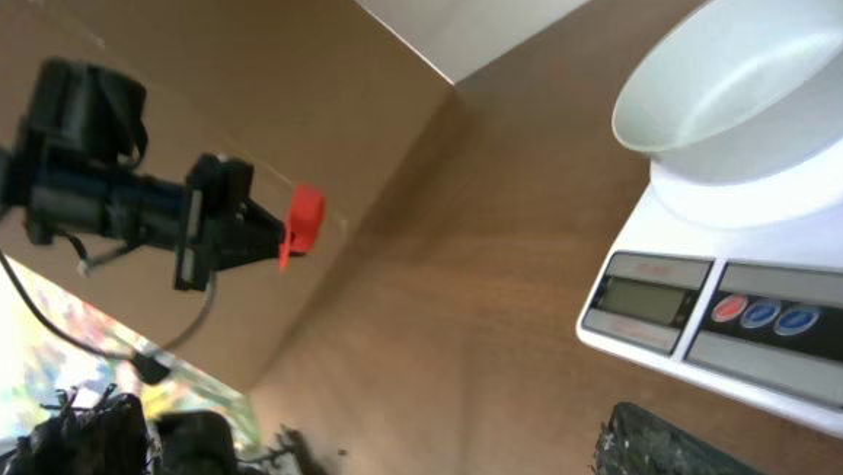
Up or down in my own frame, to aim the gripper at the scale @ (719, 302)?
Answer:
down
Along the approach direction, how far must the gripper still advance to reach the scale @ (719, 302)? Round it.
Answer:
roughly 13 centimetres
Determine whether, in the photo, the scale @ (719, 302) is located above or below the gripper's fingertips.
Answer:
above
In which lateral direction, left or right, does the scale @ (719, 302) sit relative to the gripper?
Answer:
right
